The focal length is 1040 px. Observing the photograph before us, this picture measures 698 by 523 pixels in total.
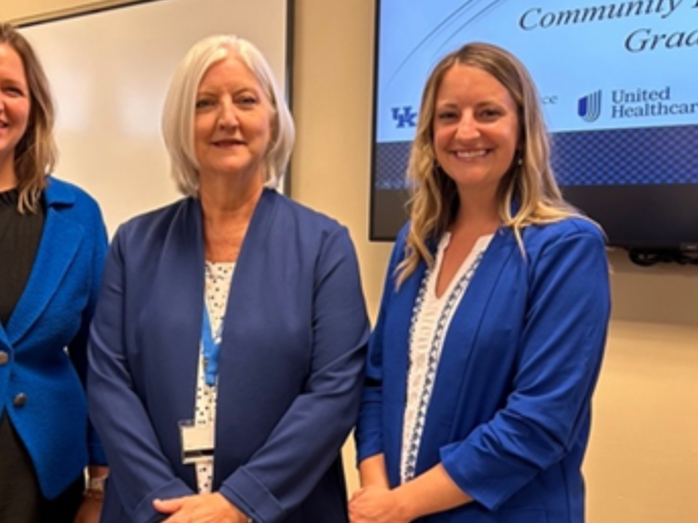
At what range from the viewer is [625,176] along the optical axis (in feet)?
7.56

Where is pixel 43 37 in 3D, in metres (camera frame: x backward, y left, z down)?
(-3.76, 1.11, -0.81)

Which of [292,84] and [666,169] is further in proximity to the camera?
[292,84]

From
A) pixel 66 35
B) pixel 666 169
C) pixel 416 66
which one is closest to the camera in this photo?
pixel 666 169

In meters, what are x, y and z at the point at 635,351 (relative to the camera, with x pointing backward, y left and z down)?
(-2.39, -0.64, 0.20)

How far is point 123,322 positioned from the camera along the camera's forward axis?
1.72 metres

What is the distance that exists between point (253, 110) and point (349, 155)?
4.00ft

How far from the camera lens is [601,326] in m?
1.58

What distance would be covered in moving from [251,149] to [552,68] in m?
0.96

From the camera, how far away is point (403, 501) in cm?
159

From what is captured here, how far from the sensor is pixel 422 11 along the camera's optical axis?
2.65m

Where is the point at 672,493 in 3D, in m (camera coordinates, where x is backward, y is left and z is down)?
(-2.33, -0.70, 0.51)

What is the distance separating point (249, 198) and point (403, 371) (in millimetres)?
397

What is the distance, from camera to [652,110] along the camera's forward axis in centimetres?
227

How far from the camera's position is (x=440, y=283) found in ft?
5.61

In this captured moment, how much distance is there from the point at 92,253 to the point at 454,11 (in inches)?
46.9

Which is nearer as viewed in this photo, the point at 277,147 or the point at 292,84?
the point at 277,147

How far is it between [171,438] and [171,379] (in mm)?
96

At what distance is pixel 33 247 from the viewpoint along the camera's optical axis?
69.3 inches

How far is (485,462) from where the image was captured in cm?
152

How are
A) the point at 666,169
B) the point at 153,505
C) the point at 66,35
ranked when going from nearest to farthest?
the point at 153,505, the point at 666,169, the point at 66,35

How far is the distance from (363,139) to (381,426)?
1.32 metres
